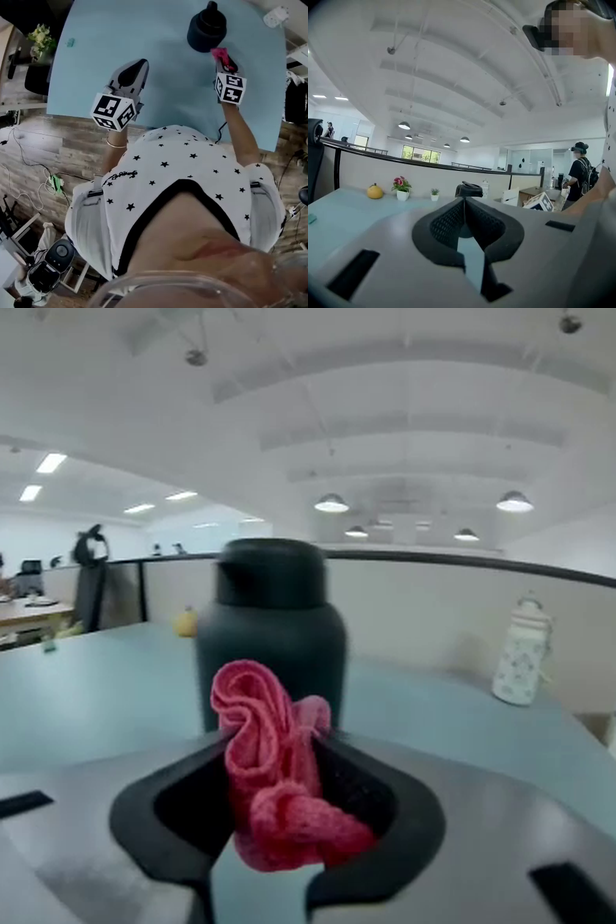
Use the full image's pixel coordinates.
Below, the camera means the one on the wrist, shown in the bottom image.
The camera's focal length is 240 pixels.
- Determine whether point (x=116, y=462) is positioned farther from the camera than the squat dark kettle at (x=273, y=628).
(A) No
(B) Yes
- B
- Determine whether point (x=386, y=537) is positioned farther from the camera than the crumpled pink cloth at (x=278, y=778).
(A) No
(B) Yes
- B
- Determine whether point (x=187, y=428) is positioned farther from the camera than point (x=251, y=724).
(A) No
(B) Yes
- B
- Determine whether point (x=408, y=410) is positioned farther from the camera than point (x=374, y=501).
(A) No
(B) Yes
- A
- Measure how far the crumpled pink cloth at (x=278, y=778) and point (x=187, y=428) are from each other.
(A) 3.74 m
(B) 2.03 m
- A
- What's the range from the camera to point (x=383, y=507)?
(A) 1.24 m
(B) 2.63 m
(C) 0.58 m
(D) 5.57 m
- D
- Straight-line distance, point (x=408, y=410) to the squat dark kettle at (x=273, y=628)?
(A) 2.57 m
(B) 7.70 m
(C) 4.45 m
- C
- Checking: how far is point (x=116, y=462) from point (x=383, y=507)?
(A) 9.81 m
(B) 5.57 m
- B
